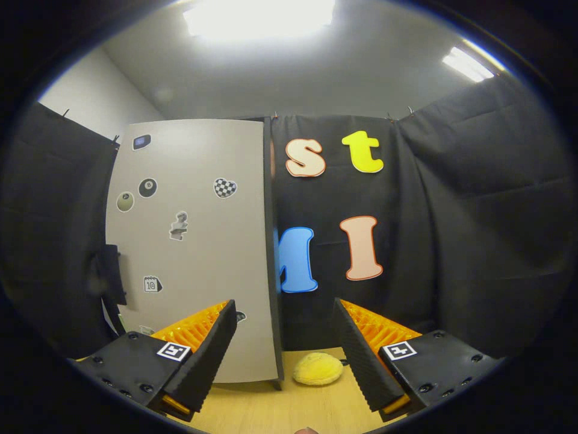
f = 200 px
- Camera distance of point (372, 323)? Give it in m.
- The depth is 0.10 m.
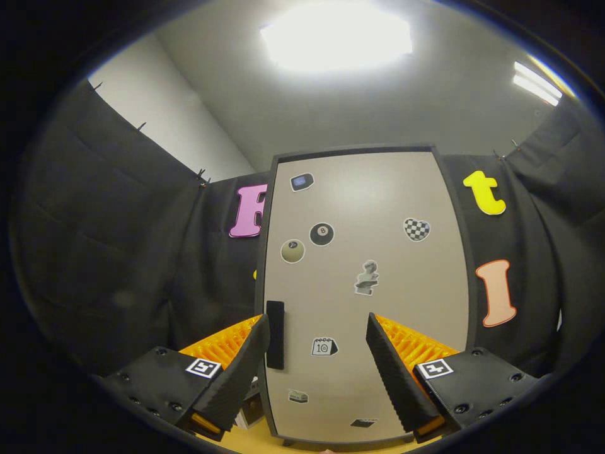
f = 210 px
- Camera distance of the dark handle near (275, 334)? Give it in m.
- The depth is 0.30 m.
